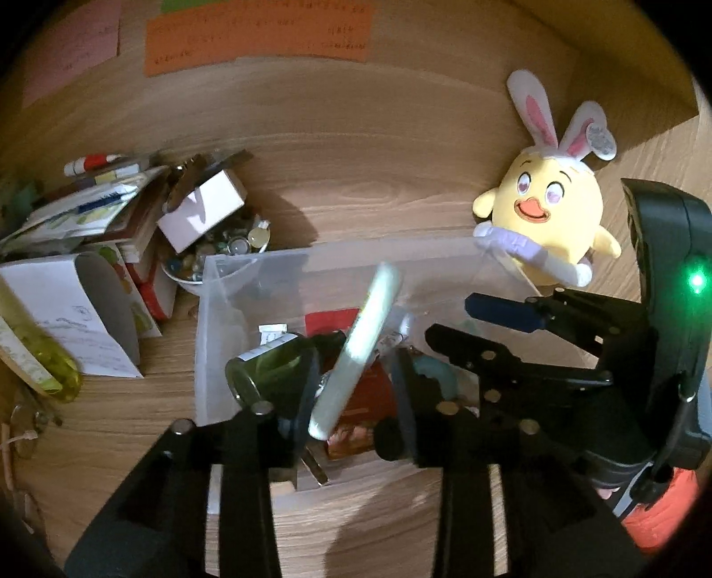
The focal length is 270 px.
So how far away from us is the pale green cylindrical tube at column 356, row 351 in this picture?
Approximately 12.5 cm.

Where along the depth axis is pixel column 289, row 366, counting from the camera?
Depth: 15.9 cm.

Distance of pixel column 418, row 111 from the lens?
24.6 cm.

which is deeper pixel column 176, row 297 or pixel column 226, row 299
It would be pixel column 176, row 297.

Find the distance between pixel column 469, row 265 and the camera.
Its depth is about 26.6 cm.

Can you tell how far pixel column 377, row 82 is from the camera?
About 21.3 cm from the camera.

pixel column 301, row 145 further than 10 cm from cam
Yes

